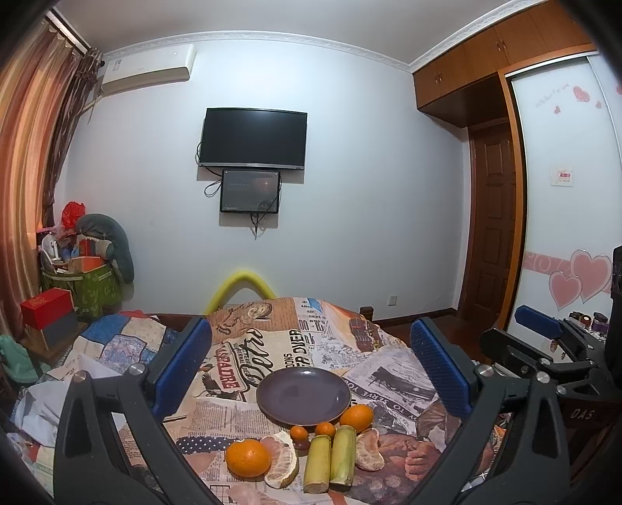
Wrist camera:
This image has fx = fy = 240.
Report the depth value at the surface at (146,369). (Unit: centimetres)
6.3 cm

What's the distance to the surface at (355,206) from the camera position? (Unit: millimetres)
1789 mm

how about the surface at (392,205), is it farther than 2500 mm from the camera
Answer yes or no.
no

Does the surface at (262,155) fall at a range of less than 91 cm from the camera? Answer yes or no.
no

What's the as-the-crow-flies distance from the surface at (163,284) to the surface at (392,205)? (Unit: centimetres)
189.9 cm

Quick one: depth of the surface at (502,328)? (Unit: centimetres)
104.2 cm

